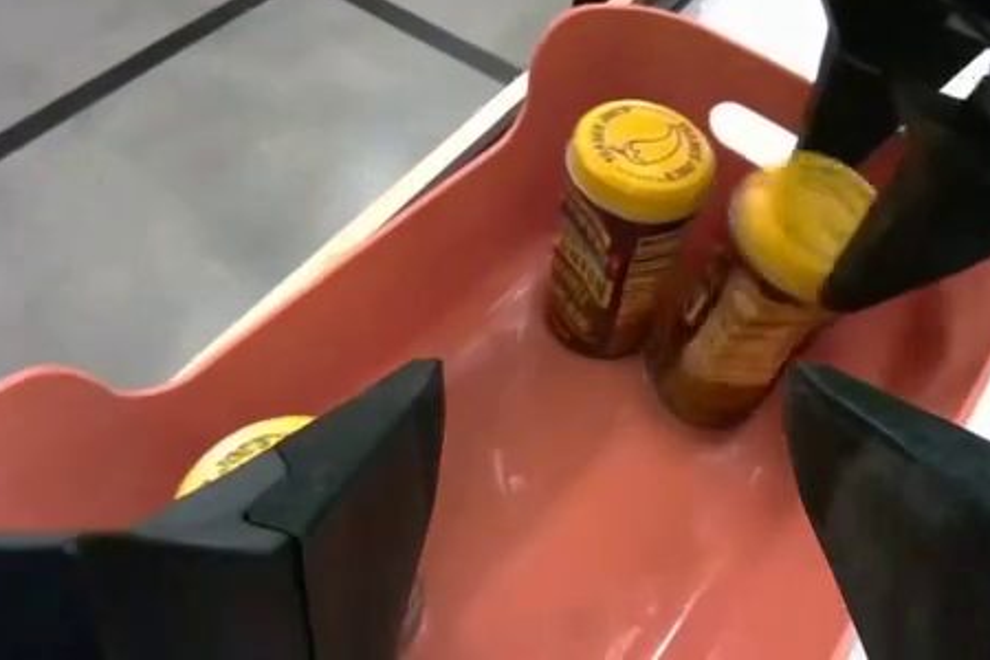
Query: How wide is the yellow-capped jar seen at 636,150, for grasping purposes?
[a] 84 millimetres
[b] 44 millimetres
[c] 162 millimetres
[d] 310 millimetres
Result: b
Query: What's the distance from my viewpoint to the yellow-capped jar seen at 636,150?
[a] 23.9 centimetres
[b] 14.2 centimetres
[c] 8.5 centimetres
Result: a
